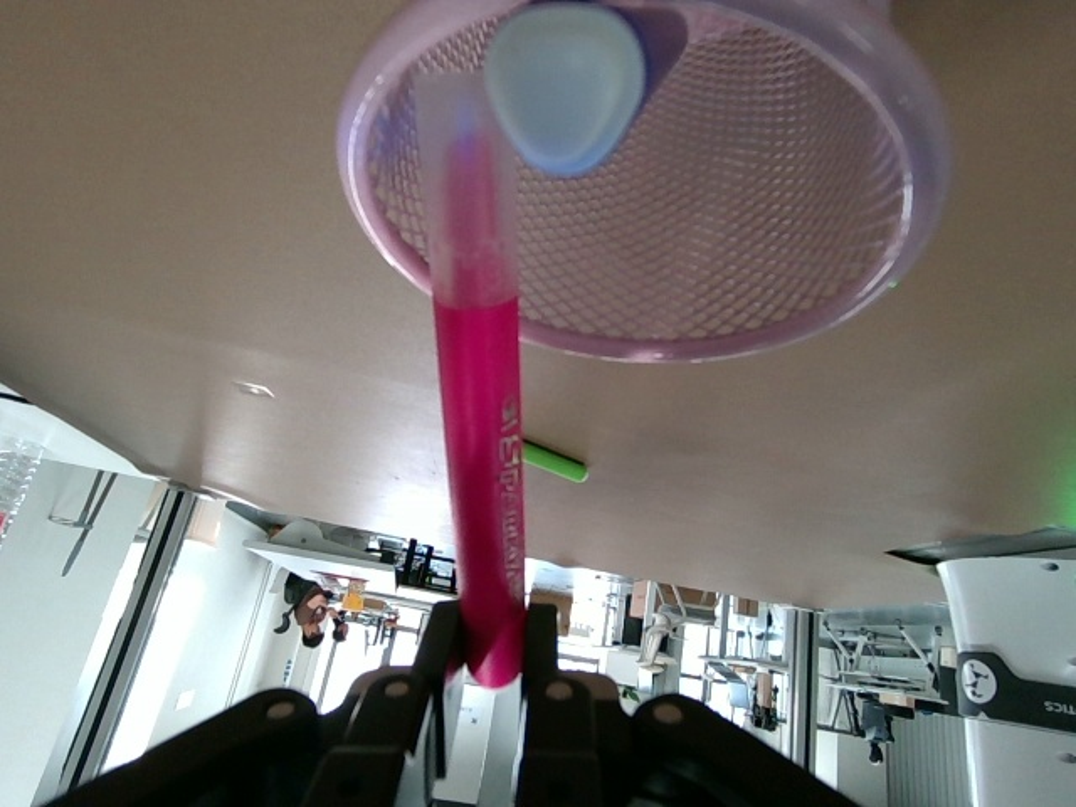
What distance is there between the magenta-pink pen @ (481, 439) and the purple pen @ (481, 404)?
0.7 cm
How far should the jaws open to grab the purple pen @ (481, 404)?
1.3 cm
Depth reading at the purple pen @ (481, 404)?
10.7 cm
